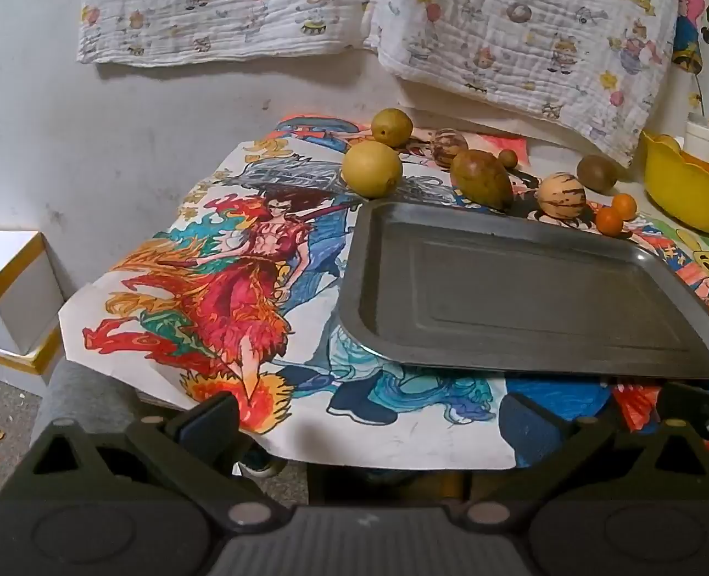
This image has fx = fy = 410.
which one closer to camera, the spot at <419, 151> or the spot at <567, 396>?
The spot at <567, 396>.
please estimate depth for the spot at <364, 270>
253mm.
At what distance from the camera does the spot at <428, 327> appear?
233mm.
